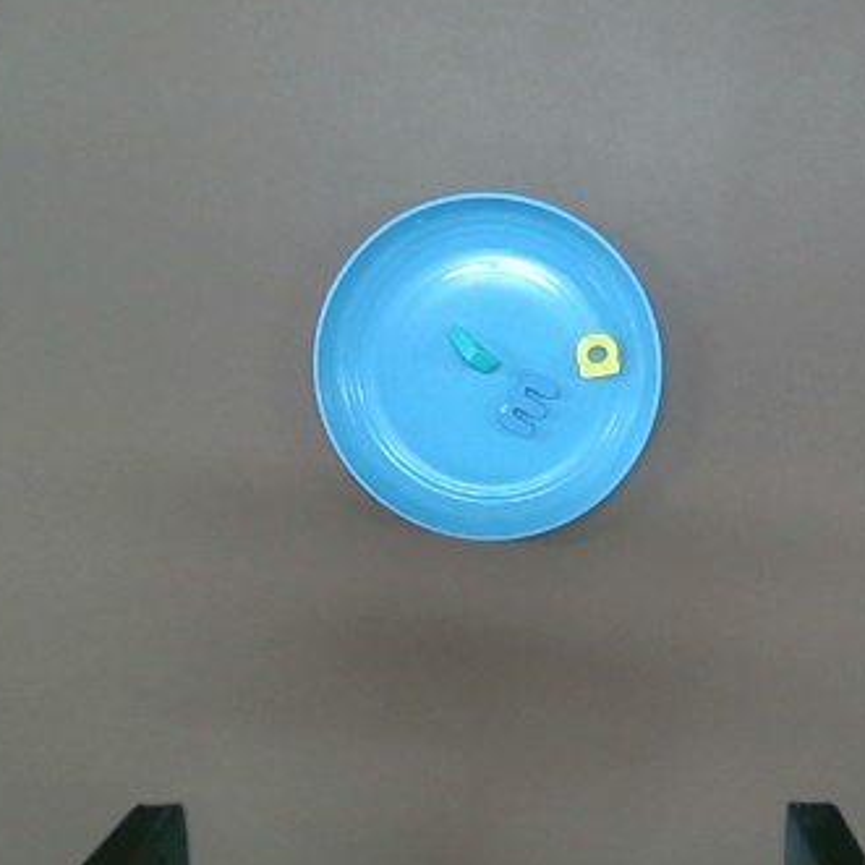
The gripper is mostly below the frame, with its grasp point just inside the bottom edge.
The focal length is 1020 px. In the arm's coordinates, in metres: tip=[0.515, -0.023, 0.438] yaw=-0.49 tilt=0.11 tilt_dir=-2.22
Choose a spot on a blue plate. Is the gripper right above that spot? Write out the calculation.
Blue plate: at (469, 403)
Where the gripper would land: (549, 400)
Gap right in the picture ≈ -0.047 m
Gap up in the picture ≈ -0.001 m
Picture right, in the arm's axes = (cos(yaw), sin(yaw)) = (cos(-0.49), sin(-0.49)) = (0.882, -0.471)
Picture up, in the arm's axes = (-sin(yaw), cos(yaw)) = (0.471, 0.882)
Move = gap right × picture right + gap up × picture up = -0.047 × (0.882, -0.471) + (-0.001) × (0.471, 0.882) = (-0.042, 0.021) m
Goal = tip + move = (0.515, -0.023) + (-0.042, 0.021) = (0.473, -0.002) m
Distance to move = √((-0.042)² + 0.021²) = 0.047 m
Lined up (within 0.02 m)? 0.047 ≥ 0.02, so no
